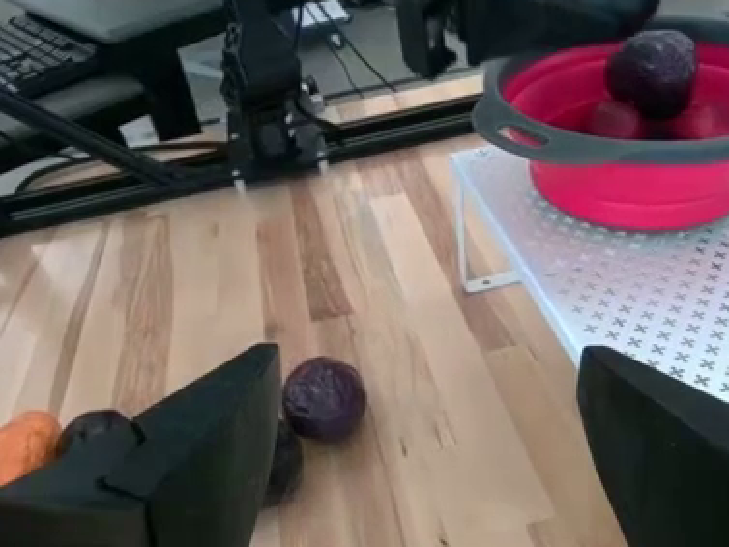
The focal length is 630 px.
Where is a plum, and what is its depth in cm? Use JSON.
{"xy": [652, 66], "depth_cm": 40.8}
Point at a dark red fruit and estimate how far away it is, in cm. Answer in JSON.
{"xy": [321, 395], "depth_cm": 44.2}
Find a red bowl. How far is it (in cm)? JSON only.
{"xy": [631, 184], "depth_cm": 34.7}
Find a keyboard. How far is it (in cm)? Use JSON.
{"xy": [20, 55], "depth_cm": 105.8}
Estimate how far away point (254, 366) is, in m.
0.094
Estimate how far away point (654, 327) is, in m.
0.331
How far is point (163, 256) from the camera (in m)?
0.703
